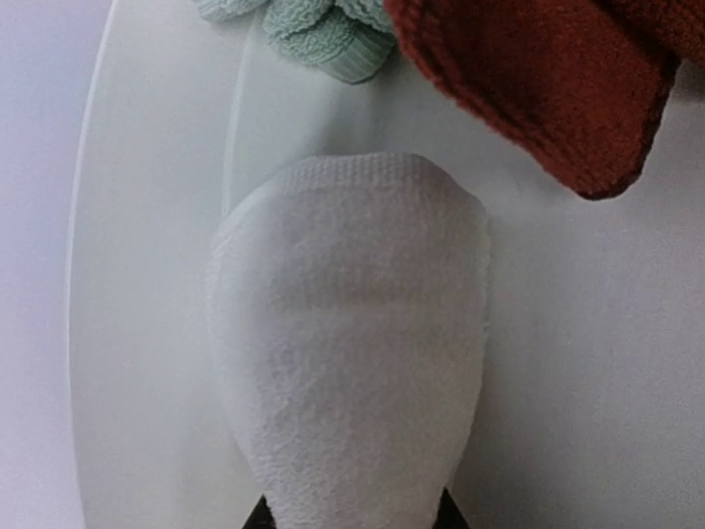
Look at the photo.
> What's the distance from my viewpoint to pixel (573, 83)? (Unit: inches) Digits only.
2.0
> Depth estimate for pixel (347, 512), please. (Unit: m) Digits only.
0.064
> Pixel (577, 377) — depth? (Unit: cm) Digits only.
8.0
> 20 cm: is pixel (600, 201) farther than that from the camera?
Nope.
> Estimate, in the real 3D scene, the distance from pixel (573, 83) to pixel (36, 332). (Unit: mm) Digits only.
199
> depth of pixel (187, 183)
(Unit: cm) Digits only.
11.2
